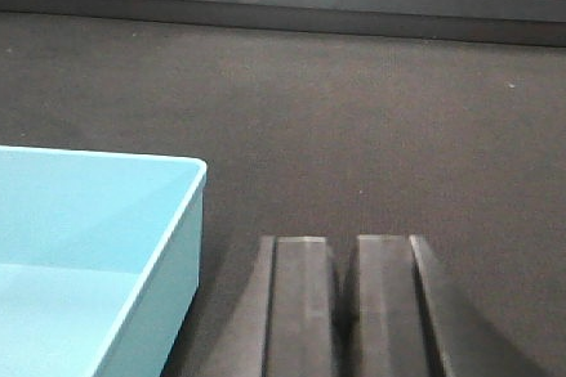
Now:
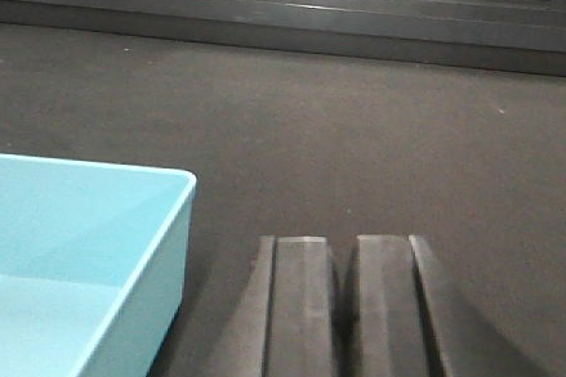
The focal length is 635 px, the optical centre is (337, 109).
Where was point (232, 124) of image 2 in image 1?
[242, 107]
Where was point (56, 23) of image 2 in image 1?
[62, 10]
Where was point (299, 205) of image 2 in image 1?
[311, 187]
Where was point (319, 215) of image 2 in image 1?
[330, 197]
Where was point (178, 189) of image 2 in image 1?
[189, 177]
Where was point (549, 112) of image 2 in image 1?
[560, 85]
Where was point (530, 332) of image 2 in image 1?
[544, 308]
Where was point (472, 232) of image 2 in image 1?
[484, 209]
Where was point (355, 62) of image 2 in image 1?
[362, 40]
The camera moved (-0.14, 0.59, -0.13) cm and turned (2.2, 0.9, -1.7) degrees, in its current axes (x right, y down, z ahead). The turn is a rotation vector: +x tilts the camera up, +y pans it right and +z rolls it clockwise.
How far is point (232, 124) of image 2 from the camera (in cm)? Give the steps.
Same point in image 1: (242, 107)
Lens distortion: small
Without the rotation = (242, 107) rotated by (-2.2, -0.9, 1.7) degrees = (231, 128)
Shift in y = 128 - 124 = 4 px, too small to triangulate
Depth by eye ≈ 75.0 cm
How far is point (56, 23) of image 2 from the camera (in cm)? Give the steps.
Same point in image 1: (62, 10)
Lens distortion: small
Without the rotation = (62, 10) rotated by (-2.2, -0.9, 1.7) degrees = (54, 26)
Shift in y = 26 - 23 = 3 px, too small to triangulate
Depth by eye ≈ 102.0 cm
